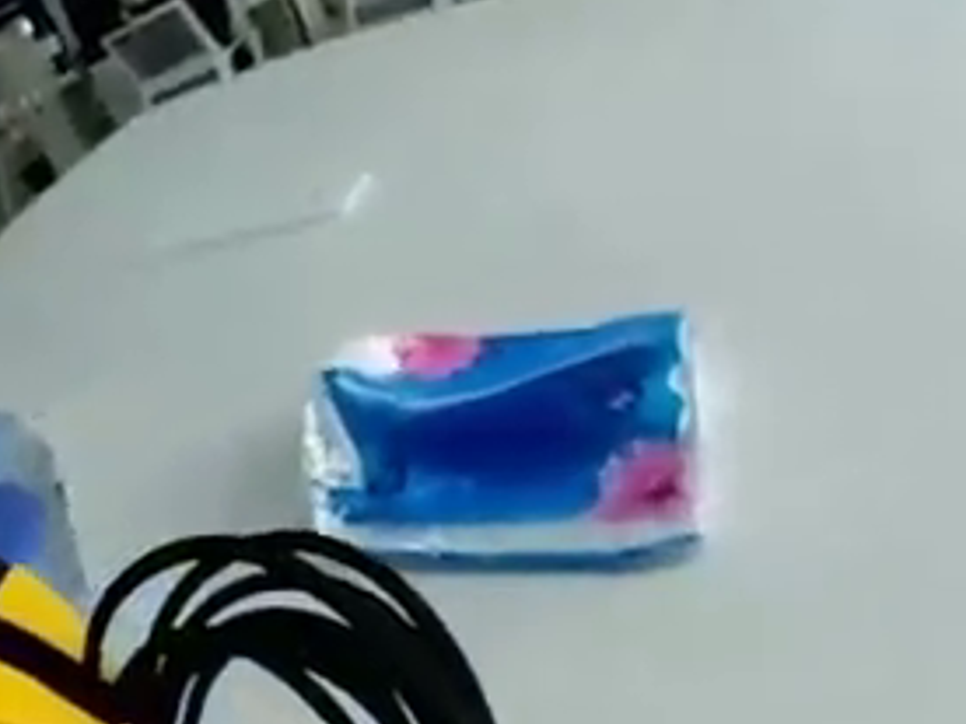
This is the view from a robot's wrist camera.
Prompt: To get to the blue packet, must the pack move right or left in the picture?
Response: Left.

Prompt: Looking at this image, is the pack narrow enough for a gripper whose fingers open to 0.31 meters? Answer yes or no.
Response: Yes.

